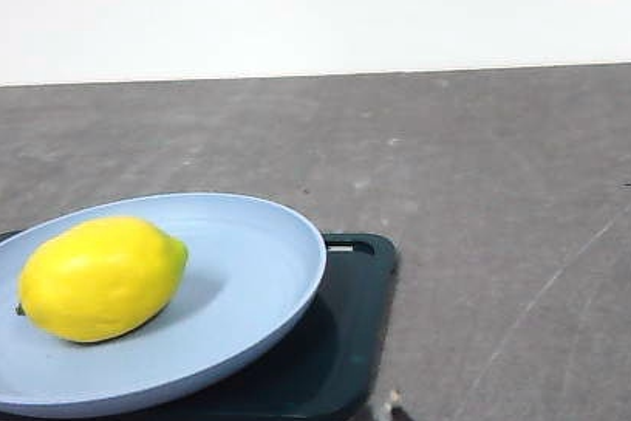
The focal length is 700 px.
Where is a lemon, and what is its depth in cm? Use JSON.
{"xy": [109, 274], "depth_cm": 32.6}
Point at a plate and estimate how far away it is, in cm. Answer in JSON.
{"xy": [255, 263], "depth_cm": 39.8}
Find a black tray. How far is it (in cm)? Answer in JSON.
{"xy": [308, 384], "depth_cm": 31.8}
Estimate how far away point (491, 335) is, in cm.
34.9
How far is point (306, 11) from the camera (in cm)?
71.8
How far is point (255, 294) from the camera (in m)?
0.377
